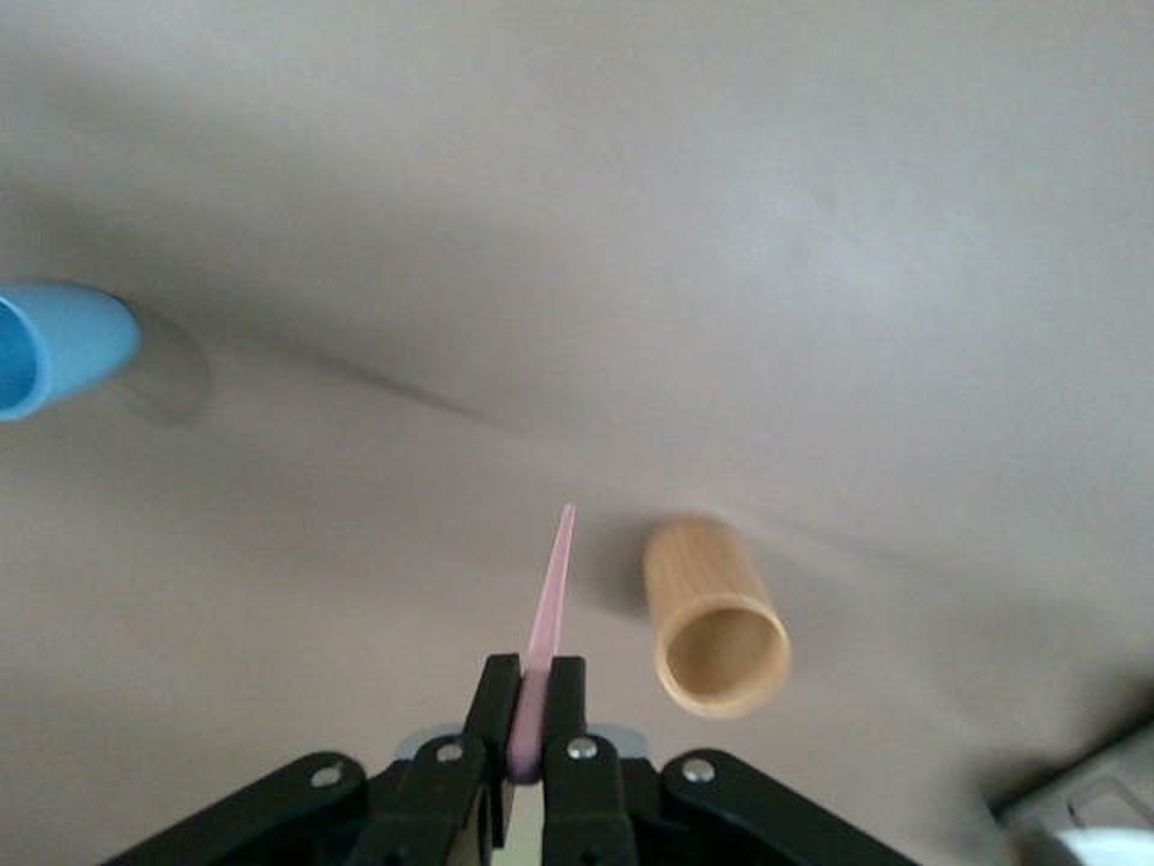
Operator: How much jaw opening does the wooden cup @ <723, 641> require in inches?
Robot: Around 2.9 in.
Operator: The wooden cup @ <723, 641>: how long in inches?
Robot: Around 5.8 in.
Operator: What's the as-the-crow-flies distance from the wooden cup @ <723, 641> to the blue cup @ <65, 334> in inches?
Robot: Around 18.5 in.
